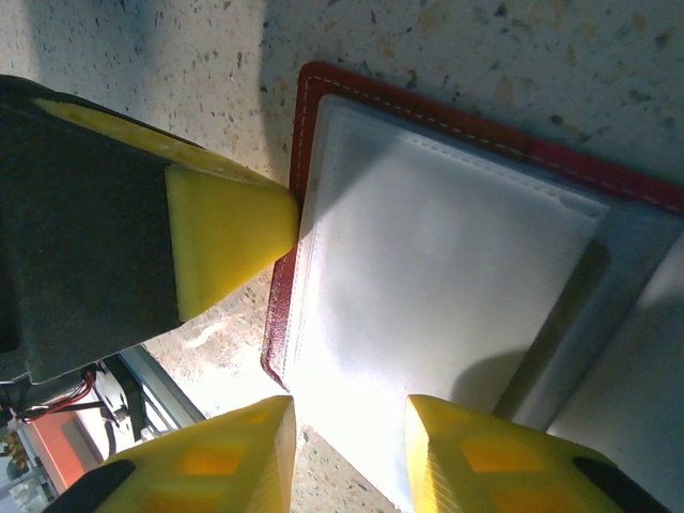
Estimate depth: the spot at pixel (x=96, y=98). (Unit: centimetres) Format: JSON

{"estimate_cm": 19.7}

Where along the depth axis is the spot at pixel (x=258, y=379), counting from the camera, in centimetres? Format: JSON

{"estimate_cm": 17.3}

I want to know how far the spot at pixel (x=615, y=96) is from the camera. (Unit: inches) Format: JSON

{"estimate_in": 2.5}

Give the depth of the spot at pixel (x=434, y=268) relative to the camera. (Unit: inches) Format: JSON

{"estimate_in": 3.4}

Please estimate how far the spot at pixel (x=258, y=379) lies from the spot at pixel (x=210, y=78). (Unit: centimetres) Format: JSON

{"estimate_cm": 11.5}

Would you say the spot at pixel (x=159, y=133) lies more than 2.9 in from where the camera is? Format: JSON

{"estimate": true}

